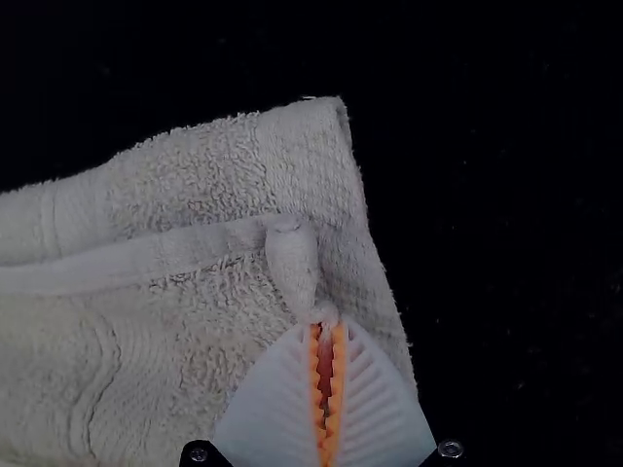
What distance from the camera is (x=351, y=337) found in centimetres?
11.7

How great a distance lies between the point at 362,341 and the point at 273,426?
2.7 centimetres

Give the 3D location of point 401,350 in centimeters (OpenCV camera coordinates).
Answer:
(2.0, 2.5, 12.4)

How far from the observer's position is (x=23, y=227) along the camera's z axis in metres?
0.14

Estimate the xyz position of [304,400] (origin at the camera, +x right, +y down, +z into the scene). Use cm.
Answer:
(-0.3, 3.4, 11.3)

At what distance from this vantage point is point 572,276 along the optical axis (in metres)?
0.12

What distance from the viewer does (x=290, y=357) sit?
118 millimetres

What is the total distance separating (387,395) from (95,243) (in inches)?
3.29

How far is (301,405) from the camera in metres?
0.11

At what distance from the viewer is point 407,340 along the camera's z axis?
128 millimetres

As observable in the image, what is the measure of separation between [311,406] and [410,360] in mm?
28

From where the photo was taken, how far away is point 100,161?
0.17m

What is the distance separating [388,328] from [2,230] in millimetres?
117

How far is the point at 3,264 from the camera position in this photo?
0.14 meters

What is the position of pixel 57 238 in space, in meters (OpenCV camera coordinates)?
(-0.073, -0.001, 0.134)

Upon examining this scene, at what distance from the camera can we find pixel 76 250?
0.438 feet
